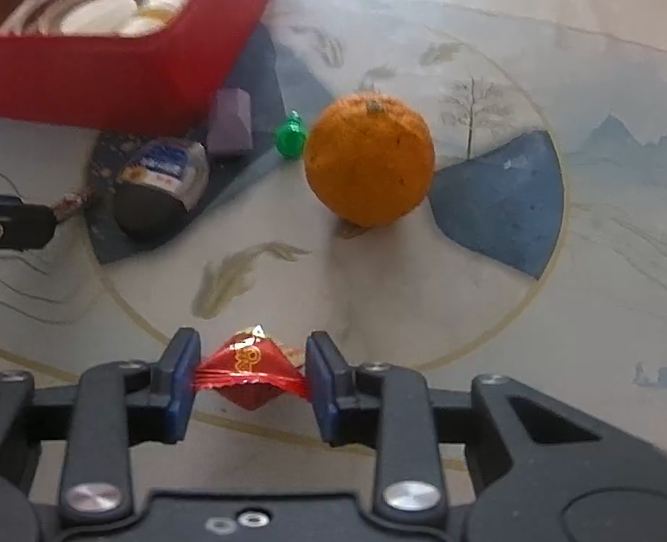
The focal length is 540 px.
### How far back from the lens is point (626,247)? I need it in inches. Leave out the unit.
9.0

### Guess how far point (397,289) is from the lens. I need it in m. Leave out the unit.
0.219

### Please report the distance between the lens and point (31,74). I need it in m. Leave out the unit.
0.238

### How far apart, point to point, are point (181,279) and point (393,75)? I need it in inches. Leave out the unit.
6.5

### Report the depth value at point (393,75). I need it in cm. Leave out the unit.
28.9

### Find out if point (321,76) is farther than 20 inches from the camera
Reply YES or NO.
NO

